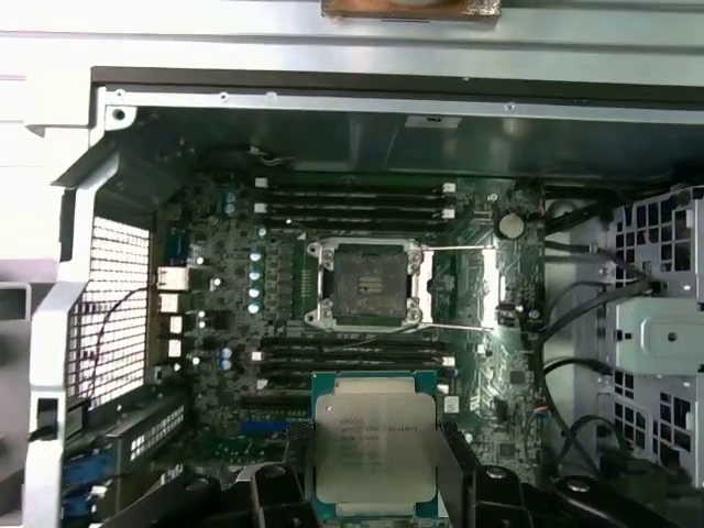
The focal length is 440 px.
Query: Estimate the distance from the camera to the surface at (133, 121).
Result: Approx. 0.209 m.
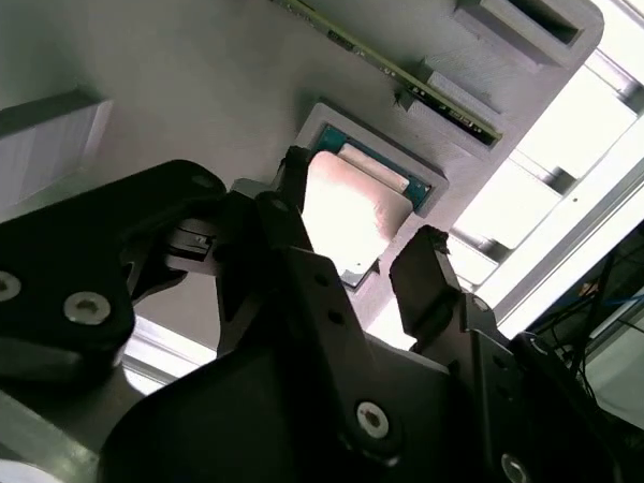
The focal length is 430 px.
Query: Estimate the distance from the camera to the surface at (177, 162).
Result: Approx. 0.108 m.
